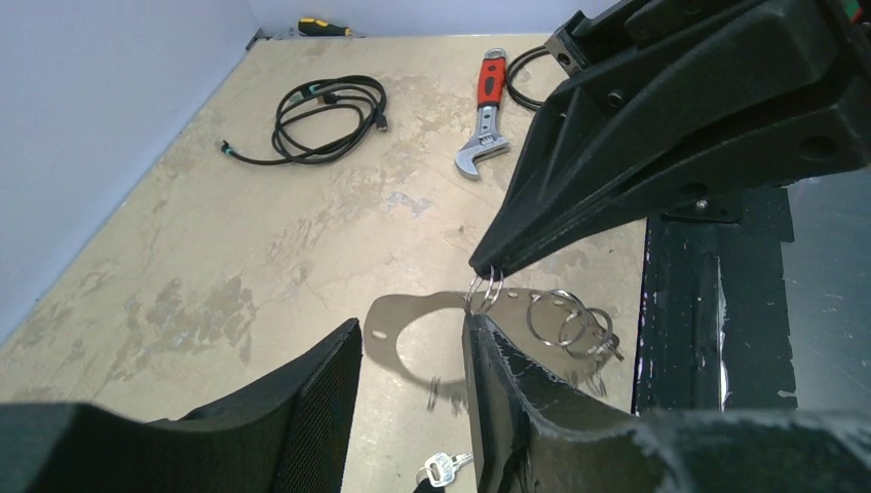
**Question:** How far is the red-handled wrench located at 485,146 laterally from where the fingertips are (inches)?
**Answer:** Right by 2.4 in

**Question:** What lateral offset do the fingertips have to make up to be aligned with the key located at 443,464 (inches)?
**Answer:** Right by 0.3 in

**Question:** How far does the camera sit from the key located at 443,464 (inches)?
**Answer:** 14.1 in

**Question:** Along the gripper's forward direction, how far do the fingertips have left to the red-handled wrench located at 485,146 (inches)?
**Answer:** 14.6 in

